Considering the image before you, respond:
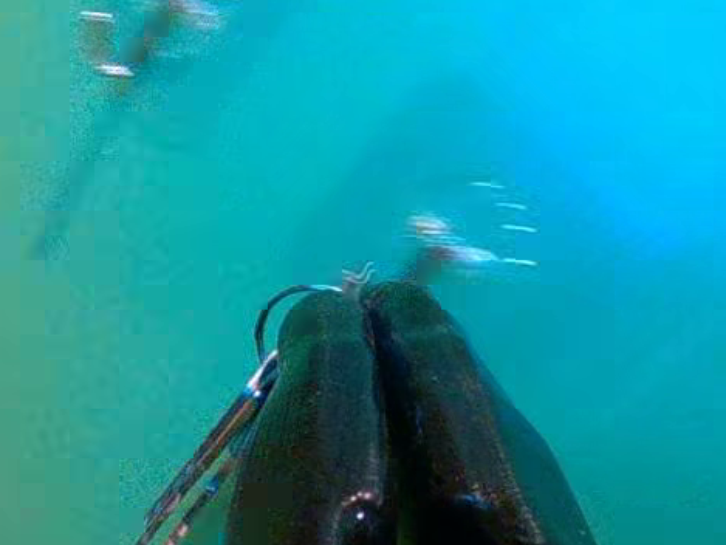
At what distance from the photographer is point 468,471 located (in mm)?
61

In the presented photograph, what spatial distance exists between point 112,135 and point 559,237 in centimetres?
10.9

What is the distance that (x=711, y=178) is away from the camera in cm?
11.0

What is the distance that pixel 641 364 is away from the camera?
0.361 feet

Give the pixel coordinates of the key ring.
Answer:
(288, 302)

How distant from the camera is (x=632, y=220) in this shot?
4.48 inches

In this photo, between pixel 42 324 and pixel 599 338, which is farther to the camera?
pixel 42 324

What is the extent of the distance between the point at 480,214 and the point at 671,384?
44 millimetres

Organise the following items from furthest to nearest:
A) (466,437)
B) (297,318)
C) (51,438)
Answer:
1. (51,438)
2. (297,318)
3. (466,437)

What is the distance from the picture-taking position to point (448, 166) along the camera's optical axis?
12.6cm

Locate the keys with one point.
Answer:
[206,451]

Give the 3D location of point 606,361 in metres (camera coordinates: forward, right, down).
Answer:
(0.112, 0.042, 0.016)

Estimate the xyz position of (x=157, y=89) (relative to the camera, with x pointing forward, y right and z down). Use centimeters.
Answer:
(15.2, -5.1, -4.5)

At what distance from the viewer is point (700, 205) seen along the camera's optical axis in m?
0.111

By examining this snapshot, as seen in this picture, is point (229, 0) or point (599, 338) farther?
point (229, 0)

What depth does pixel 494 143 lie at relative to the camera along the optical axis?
0.405 feet

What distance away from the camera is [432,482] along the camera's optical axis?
62mm

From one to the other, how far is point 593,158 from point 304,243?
0.058 m
